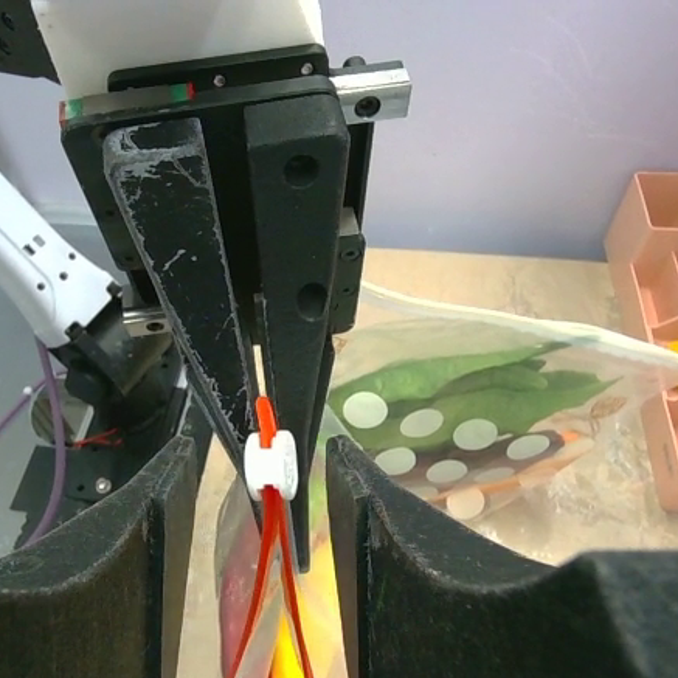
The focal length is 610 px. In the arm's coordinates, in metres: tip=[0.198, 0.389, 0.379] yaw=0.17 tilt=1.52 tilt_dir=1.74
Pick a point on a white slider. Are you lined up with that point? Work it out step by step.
White slider: pixel (272, 461)
Going straight down, the gripper lands at: (260, 445)
Offset right in the image ≈ 0.003 m
Offset up in the image ≈ -0.006 m
Image right, in the arm's axes = (cos(yaw), sin(yaw)) = (cos(0.17), sin(0.17)) = (0.986, 0.169)
Image up, in the arm's axes = (-sin(yaw), cos(yaw)) = (-0.169, 0.986)
Move = offset right · image right + offset up · image up = 0.003 · (0.986, 0.169) + (-0.006) · (-0.169, 0.986) = (0.004, -0.005) m
New position = tip + move = (0.198, 0.389) + (0.004, -0.005) = (0.202, 0.384) m
Length of the move = √(0.004² + (-0.005)²) = 0.006 m
Lined up (within 0.02 m)? 0.006 < 0.02, so yes
